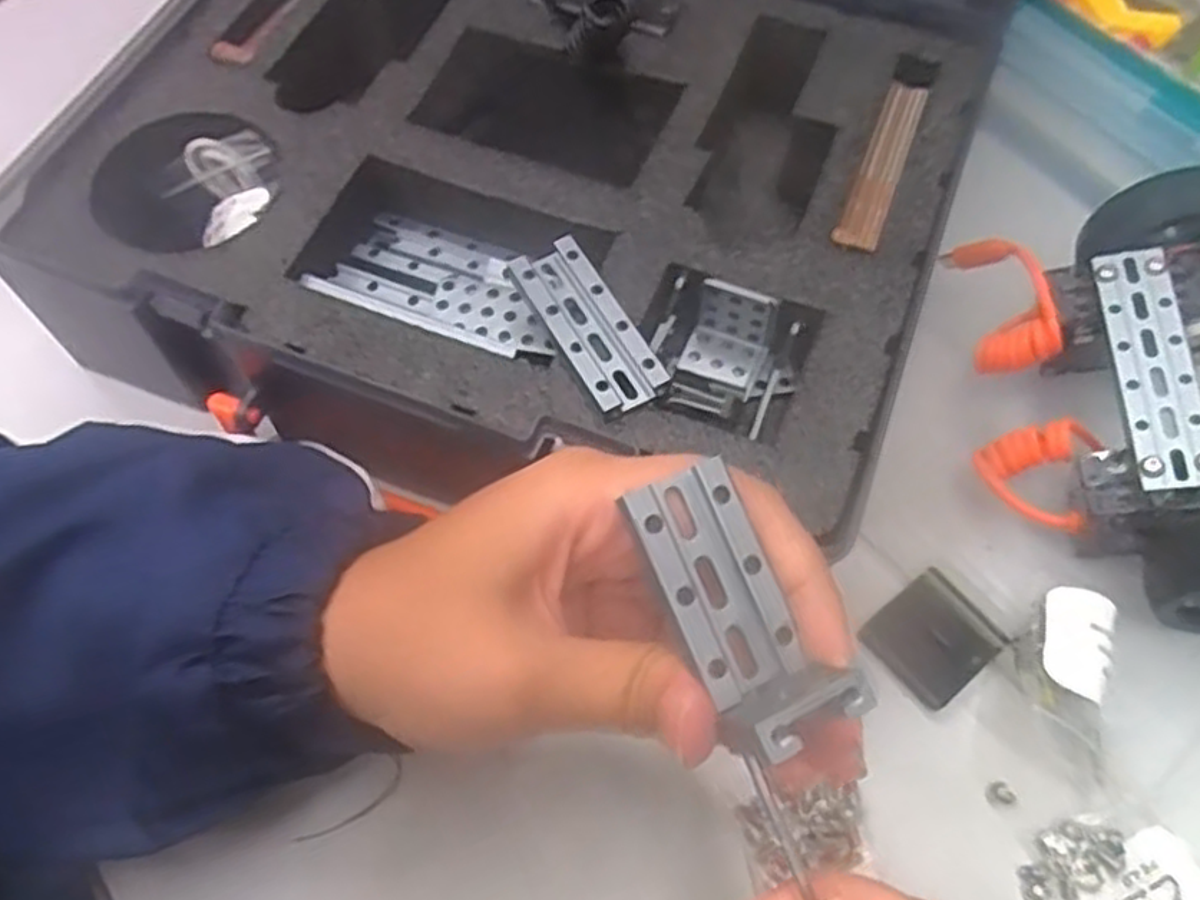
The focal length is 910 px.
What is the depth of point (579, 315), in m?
0.28
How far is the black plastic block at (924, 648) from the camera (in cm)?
31.7
